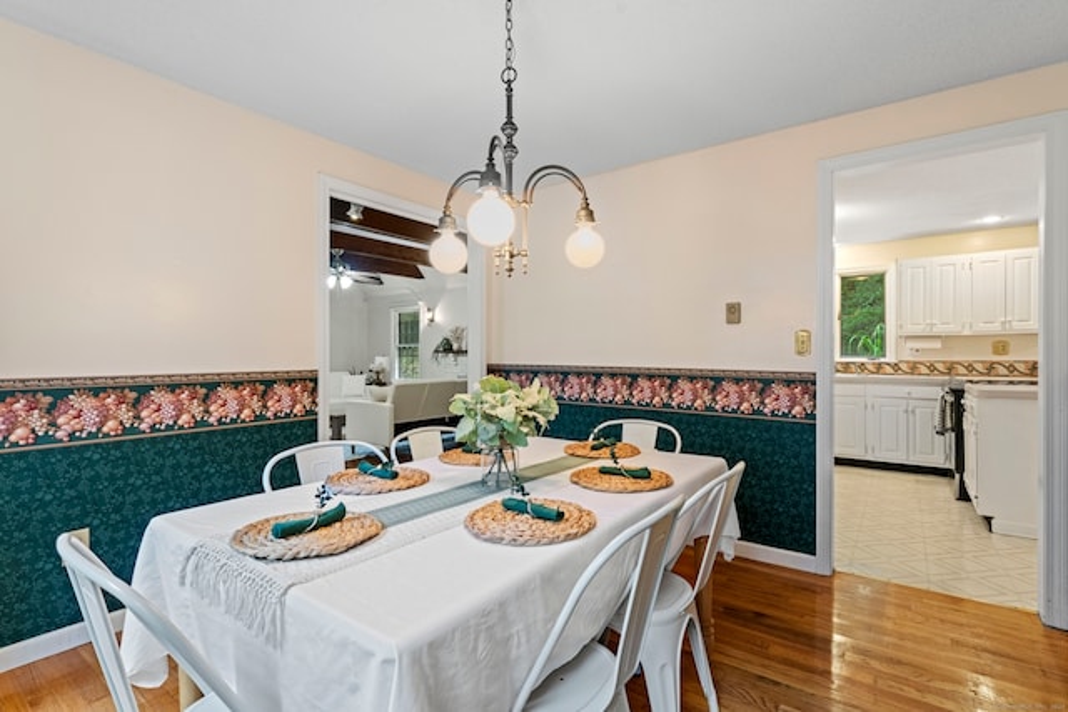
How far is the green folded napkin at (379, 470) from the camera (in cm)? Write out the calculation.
Edges: (356, 468), (398, 473)
Real span ≈ 14.7 cm
Span in pixels = √((398 − 356)² + (473 − 468)²) = 42 px
Focal length ≈ 520 px
Depth = focal length × real span / span in pixels = 520 × 14.7 / 42 = 182.0 cm
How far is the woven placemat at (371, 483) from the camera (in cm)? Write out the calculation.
Edges: (325, 482), (430, 479)
Real span ≈ 35.4 cm
Span in pixels = √((430 − 325)² + (482 − 479)²) = 105 px
Depth = focal length × real span / span in pixels = 520 × 35.4 / 105 = 175.3 cm
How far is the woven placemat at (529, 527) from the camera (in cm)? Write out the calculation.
Edges: (463, 522), (597, 522)
Real span ≈ 34.1 cm
Span in pixels = 597 − 463 = 134 px
Depth = focal length × real span / span in pixels = 520 × 34.1 / 134 = 132.3 cm
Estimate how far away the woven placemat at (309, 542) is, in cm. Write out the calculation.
Edges: (230, 542), (384, 529)
Real span ≈ 36.1 cm
Span in pixels = √((384 − 230)² + (542 − 529)²) = 155 px
Depth = focal length × real span / span in pixels = 520 × 36.1 / 155 = 121.1 cm
